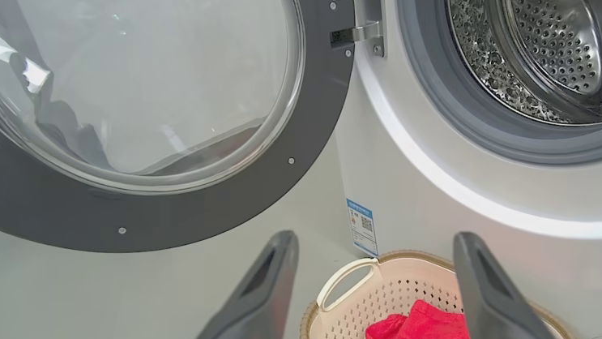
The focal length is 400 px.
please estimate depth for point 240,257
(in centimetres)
Somewhere near 83.4 cm.

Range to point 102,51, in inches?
Depth: 14.7 in.

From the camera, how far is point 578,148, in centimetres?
About 35.9 cm.

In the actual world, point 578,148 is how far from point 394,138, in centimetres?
Roughly 22.8 cm.

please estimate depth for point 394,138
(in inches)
It's roughly 21.1 in from the lens.

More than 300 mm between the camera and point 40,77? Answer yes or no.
yes

